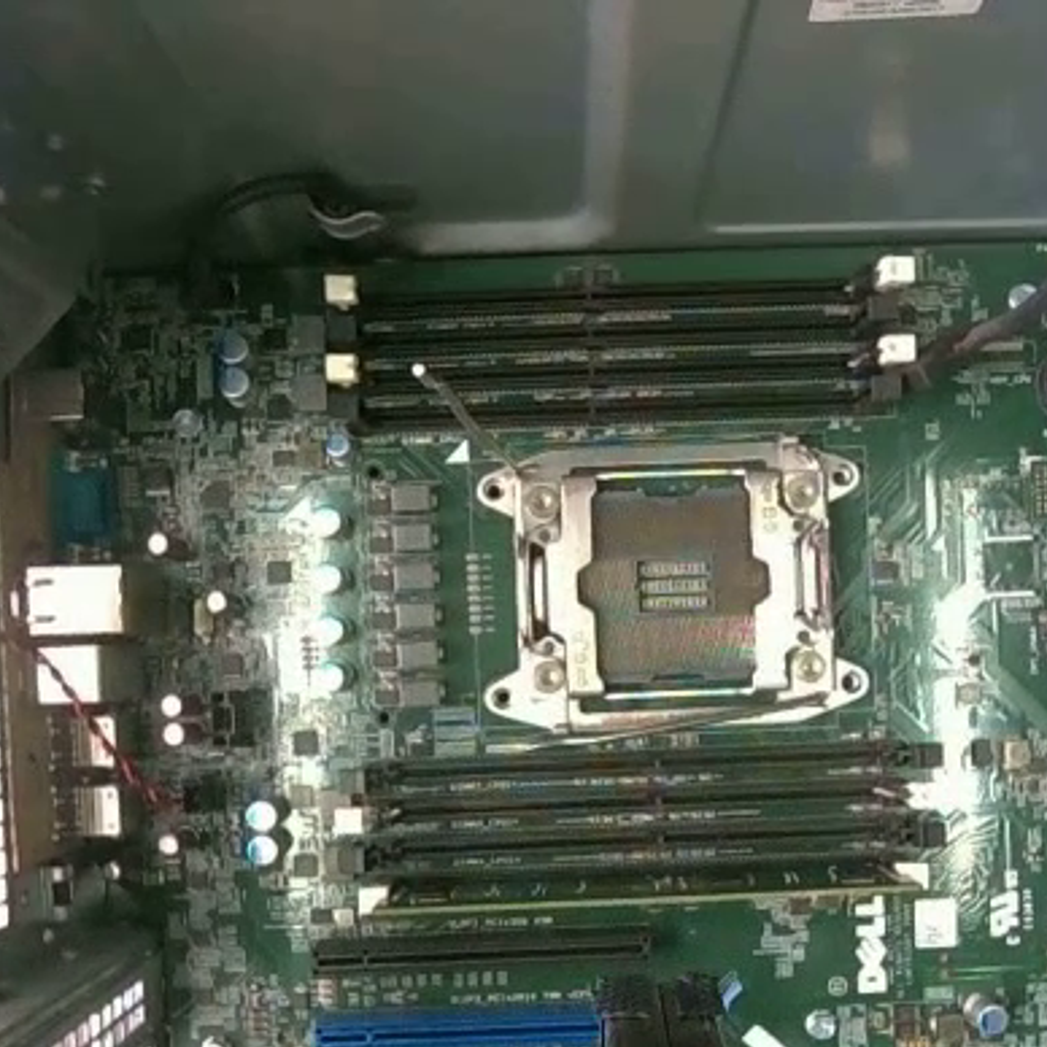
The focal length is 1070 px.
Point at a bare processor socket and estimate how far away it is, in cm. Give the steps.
Pixel: (665, 584)
Edges: (517, 594), (830, 581)
Apparent size = sqrt((830 - 517)**2 + (594 - 581)**2) = 313 px
Real size ~ 8.4 cm
Depth = focal length * real size / apparent size = 1070 * 8.4 / 313 = 28.7 cm
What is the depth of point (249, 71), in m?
0.21
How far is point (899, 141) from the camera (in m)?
0.24
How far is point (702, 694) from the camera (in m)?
0.29
